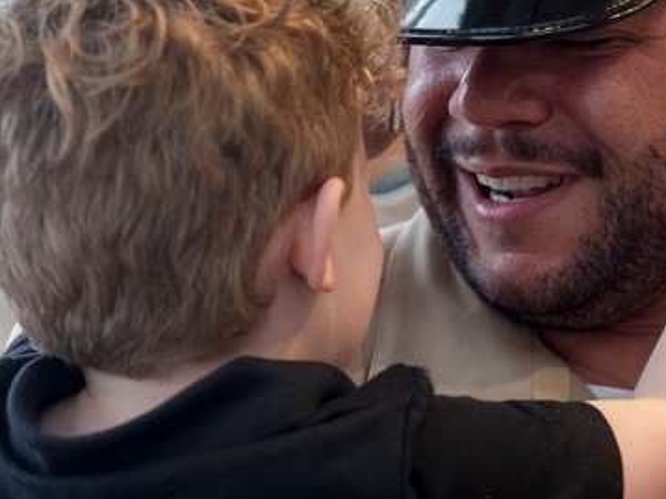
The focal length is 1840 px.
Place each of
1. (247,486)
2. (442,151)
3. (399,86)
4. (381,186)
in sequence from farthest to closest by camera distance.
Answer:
(381,186)
(442,151)
(399,86)
(247,486)

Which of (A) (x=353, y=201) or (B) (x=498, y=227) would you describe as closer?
(A) (x=353, y=201)

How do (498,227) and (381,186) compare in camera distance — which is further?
(381,186)

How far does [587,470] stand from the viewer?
1.19 metres

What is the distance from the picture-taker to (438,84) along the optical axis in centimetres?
156

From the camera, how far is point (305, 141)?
118 cm

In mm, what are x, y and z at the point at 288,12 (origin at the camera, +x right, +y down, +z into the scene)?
(-29, -154, 1190)

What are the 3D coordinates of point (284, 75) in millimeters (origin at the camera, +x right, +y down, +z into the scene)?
(-31, -111, 1167)

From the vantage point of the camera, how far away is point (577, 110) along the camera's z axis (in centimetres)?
155

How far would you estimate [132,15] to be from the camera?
1.13 metres

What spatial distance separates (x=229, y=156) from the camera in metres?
1.15

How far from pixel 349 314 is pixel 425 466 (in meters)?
0.16

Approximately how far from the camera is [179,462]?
3.73ft

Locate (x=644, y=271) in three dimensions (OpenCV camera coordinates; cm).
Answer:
(26, 2, 157)

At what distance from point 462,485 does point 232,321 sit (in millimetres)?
179

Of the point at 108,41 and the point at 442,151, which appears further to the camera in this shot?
the point at 442,151

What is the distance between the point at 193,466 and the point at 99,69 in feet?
0.82

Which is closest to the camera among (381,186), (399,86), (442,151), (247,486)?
(247,486)

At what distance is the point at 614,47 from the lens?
154cm

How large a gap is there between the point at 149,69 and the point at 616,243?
1.84ft

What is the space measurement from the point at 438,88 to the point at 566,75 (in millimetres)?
107

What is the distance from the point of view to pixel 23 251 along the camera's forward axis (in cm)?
117

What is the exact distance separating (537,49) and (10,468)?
611 millimetres
